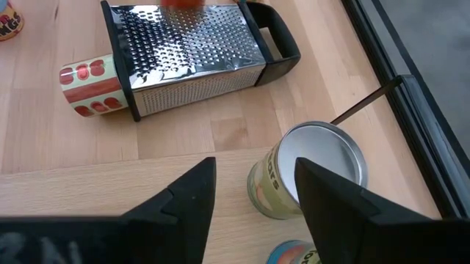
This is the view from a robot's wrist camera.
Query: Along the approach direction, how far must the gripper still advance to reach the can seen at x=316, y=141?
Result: 6.4 centimetres.
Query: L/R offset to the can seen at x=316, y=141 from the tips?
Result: 4.9 centimetres to the right.
